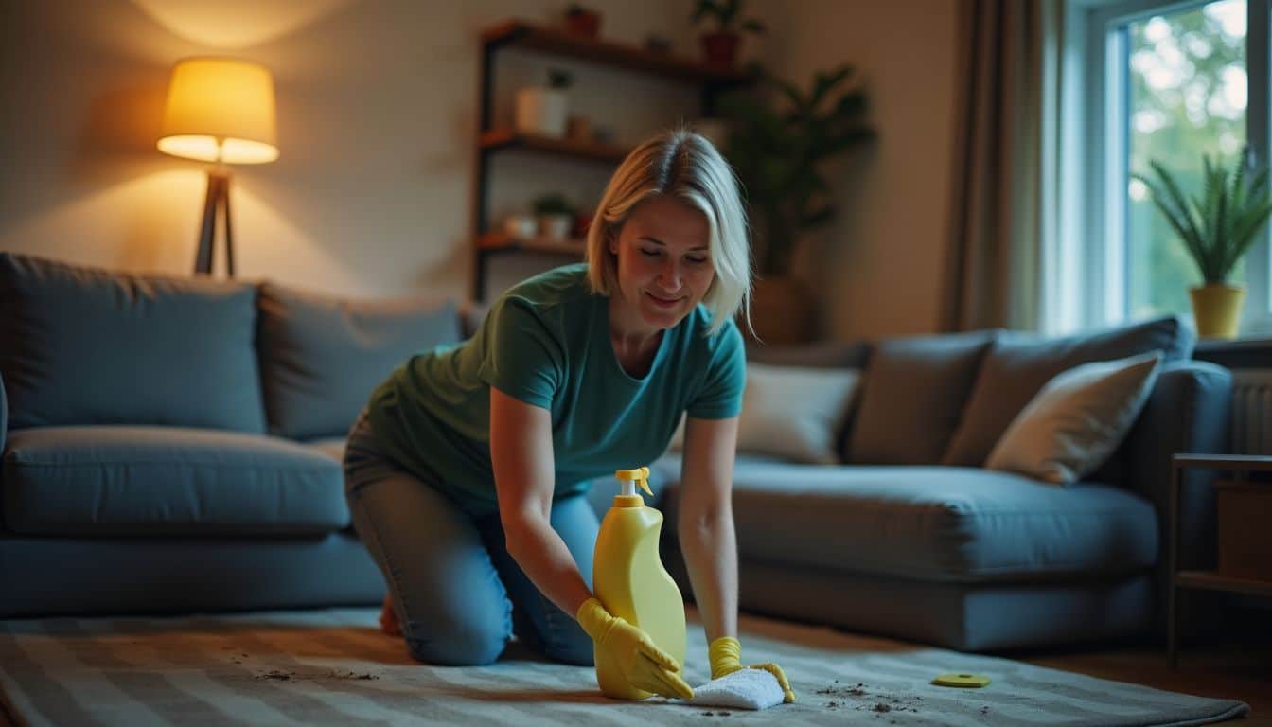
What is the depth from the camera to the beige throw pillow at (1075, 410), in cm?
277.9
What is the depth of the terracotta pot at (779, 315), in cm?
442.2
